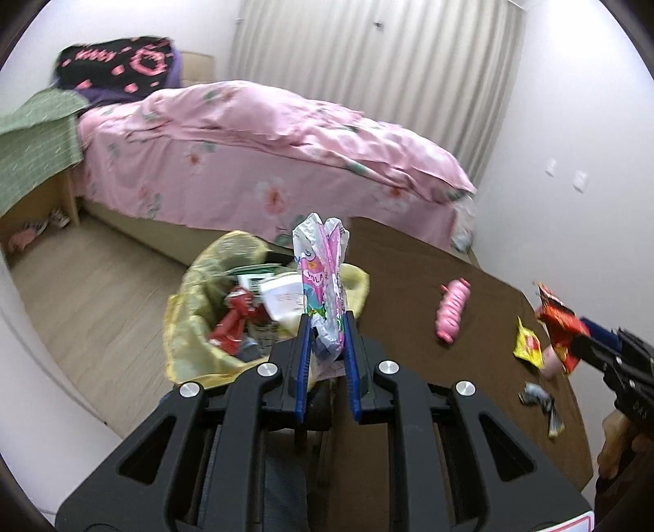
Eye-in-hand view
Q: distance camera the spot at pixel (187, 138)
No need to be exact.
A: Approximately 0.63 m
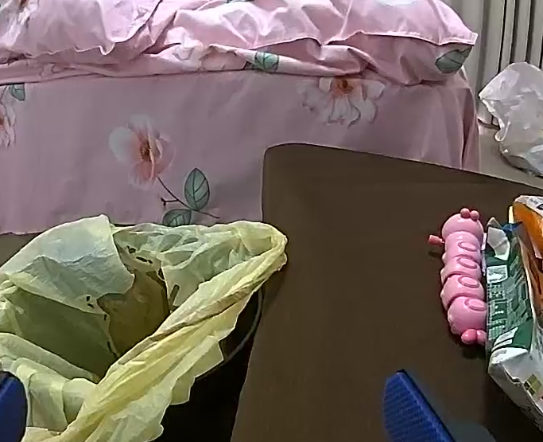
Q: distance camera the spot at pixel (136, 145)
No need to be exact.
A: Approximately 0.74 m
